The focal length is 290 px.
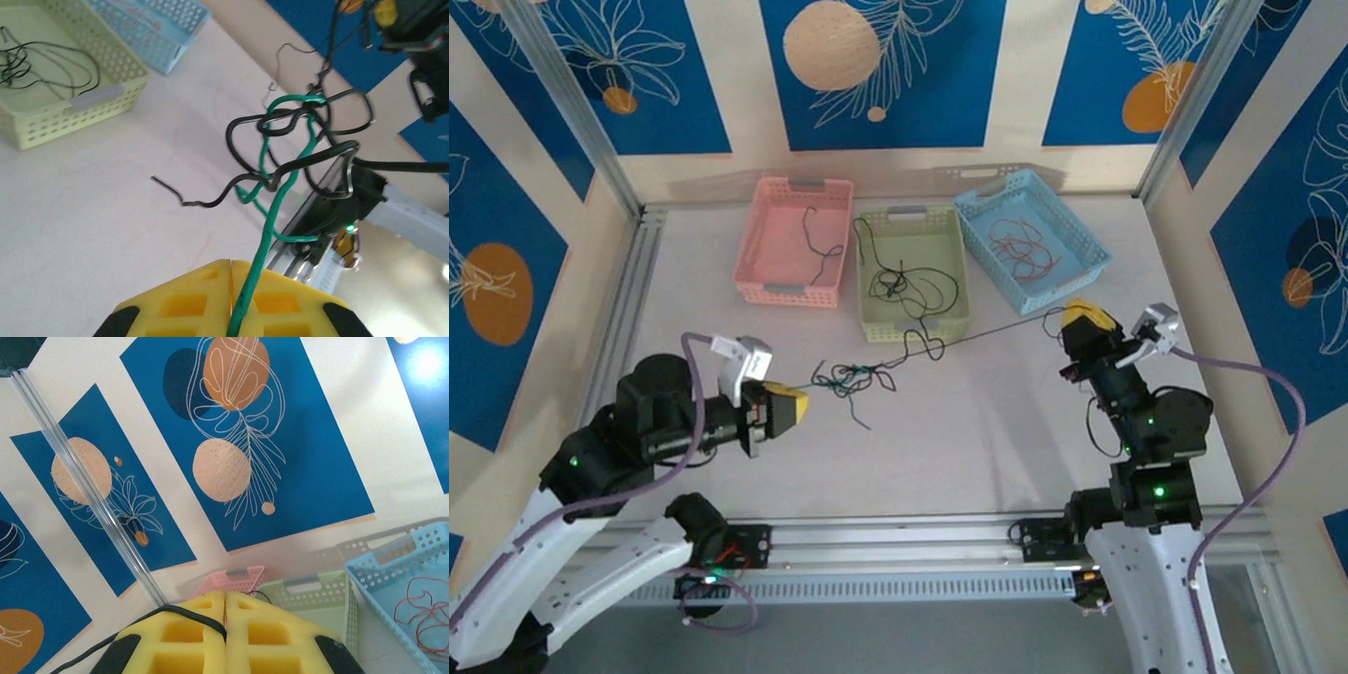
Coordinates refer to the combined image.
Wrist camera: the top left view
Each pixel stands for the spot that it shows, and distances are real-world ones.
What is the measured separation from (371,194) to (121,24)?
20.68 inches

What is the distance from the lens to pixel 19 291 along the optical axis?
0.955ft

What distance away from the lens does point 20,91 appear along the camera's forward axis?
40.7 centimetres

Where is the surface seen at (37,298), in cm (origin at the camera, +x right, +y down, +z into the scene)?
(-19.5, 13.5, 29.5)

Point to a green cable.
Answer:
[268, 238]

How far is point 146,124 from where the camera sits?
0.491m

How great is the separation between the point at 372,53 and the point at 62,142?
677mm

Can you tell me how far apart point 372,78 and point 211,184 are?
0.494m

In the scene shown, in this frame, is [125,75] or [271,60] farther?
[271,60]

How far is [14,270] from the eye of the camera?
298 mm

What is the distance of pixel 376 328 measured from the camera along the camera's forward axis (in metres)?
0.494

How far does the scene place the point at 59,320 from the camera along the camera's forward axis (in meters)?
0.293

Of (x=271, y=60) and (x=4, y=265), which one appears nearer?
(x=4, y=265)

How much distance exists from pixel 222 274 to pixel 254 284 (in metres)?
0.013

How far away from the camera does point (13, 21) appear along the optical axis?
1.541 ft

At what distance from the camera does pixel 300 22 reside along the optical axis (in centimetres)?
72.7

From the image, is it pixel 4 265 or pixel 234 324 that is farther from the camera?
pixel 4 265

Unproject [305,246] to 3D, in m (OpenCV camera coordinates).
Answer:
(0.147, 0.140, 0.508)
